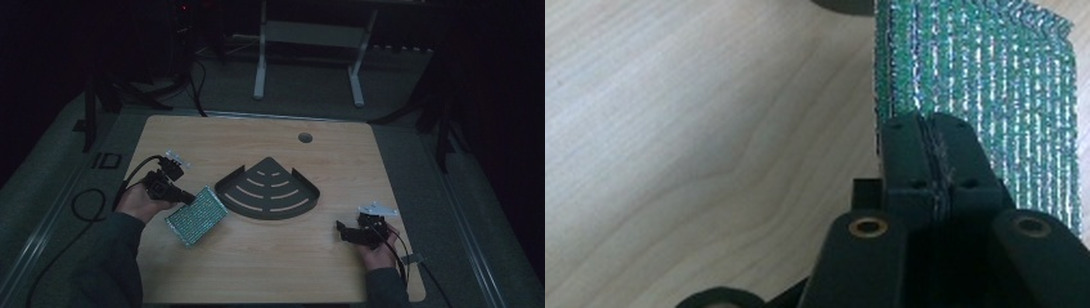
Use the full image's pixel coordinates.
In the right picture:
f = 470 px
Along the camera's viewing axis, the pouch at (994,95) is 14 cm out.
The z-distance from the camera to the surface at (800,143) is 20 cm.
A straight line from the pouch at (994,95) to the surface at (623,244) would be 15 cm long.
Seen from the camera, the surface at (778,39) lies at a depth of 20 cm.
Between the surface at (580,70) and the surface at (867,173), the distance is 12 cm.
